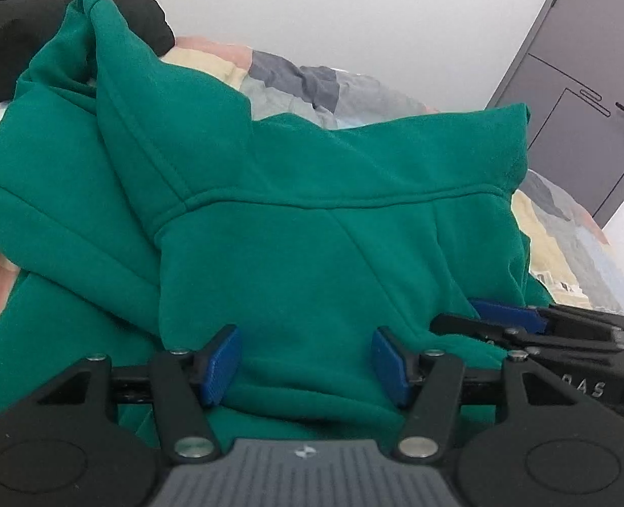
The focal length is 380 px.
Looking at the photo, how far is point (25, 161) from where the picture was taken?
0.17 metres

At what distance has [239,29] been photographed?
142.8 cm

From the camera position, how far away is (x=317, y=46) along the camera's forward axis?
1.56m

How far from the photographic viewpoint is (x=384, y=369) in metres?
0.13

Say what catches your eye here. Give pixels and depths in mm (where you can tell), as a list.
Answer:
- grey door (613,80): 1159 mm
- green hoodie (288,212)

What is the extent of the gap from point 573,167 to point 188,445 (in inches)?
72.60

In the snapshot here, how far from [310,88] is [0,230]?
52.8 centimetres

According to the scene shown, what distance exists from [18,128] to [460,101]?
2.13 m

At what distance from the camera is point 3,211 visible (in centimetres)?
14.8

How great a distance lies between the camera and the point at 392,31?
1.56 meters

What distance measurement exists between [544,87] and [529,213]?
4.796ft

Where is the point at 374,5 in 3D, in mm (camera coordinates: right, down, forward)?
(289, -1136, 1456)

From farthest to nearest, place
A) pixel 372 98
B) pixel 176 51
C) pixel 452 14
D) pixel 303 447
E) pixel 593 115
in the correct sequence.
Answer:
pixel 452 14, pixel 593 115, pixel 372 98, pixel 176 51, pixel 303 447

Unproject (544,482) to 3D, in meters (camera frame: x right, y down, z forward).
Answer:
(0.038, 0.038, 0.045)

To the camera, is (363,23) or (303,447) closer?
(303,447)

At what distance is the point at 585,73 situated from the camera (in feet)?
4.29

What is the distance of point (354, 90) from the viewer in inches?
23.92

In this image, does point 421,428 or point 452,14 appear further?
point 452,14
